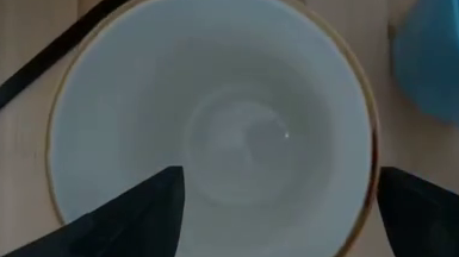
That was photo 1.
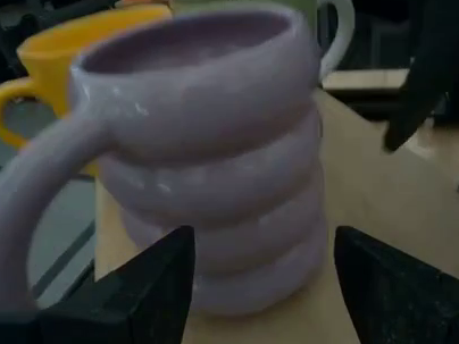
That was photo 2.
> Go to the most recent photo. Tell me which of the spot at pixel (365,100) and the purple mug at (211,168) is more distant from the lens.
The spot at pixel (365,100)
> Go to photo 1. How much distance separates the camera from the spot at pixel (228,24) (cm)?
11.4 centimeters
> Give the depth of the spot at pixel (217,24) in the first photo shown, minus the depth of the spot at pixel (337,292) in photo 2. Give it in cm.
-3.5 centimeters
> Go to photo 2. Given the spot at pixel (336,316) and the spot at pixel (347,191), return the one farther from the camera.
The spot at pixel (347,191)
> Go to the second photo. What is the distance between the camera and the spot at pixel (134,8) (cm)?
23.9 centimeters
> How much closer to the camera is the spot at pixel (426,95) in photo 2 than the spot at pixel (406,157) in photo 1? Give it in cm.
7.8 centimeters
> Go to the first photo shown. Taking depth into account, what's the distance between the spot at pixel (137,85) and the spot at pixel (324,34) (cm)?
6.0 centimeters
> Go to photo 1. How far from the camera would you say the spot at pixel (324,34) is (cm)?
9.9 centimeters
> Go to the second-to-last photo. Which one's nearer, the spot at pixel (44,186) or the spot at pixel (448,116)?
The spot at pixel (448,116)
